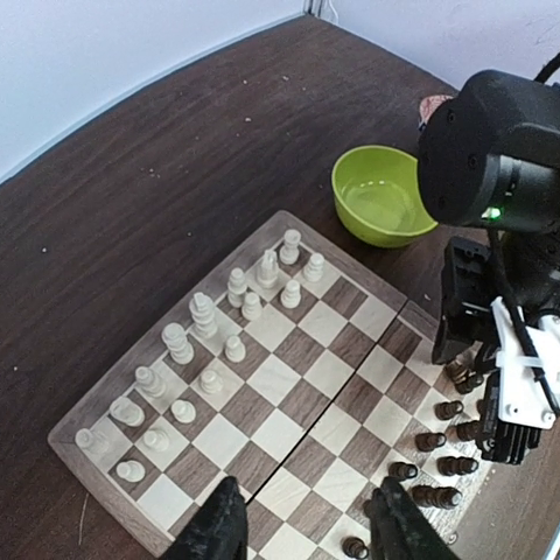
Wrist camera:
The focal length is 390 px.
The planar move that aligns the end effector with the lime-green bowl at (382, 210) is 73 mm to the right and 0 mm up.
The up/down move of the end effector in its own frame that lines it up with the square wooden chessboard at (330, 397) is 105 mm down.
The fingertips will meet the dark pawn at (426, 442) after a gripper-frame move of 87 mm to the right, 127 mm down and 137 mm forward.
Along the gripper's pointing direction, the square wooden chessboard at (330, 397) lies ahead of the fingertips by 168 mm.
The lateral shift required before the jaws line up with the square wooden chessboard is 16 mm to the right.
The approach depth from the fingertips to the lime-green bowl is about 330 mm.
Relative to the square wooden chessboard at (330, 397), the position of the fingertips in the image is lower.
